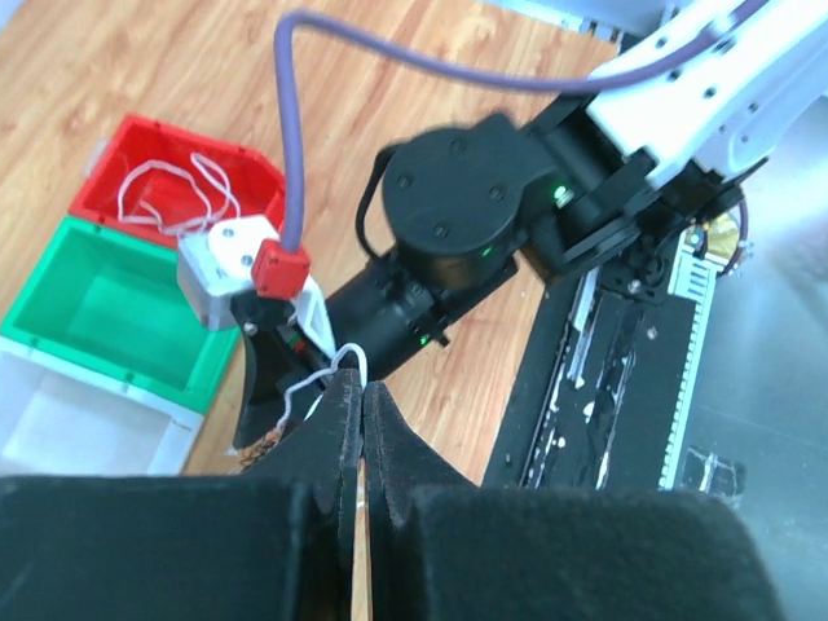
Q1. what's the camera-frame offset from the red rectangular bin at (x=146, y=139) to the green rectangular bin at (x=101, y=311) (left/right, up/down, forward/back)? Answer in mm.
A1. Left 48 mm / down 170 mm / forward 6 mm

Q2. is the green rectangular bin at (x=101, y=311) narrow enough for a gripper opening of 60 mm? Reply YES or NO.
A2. NO

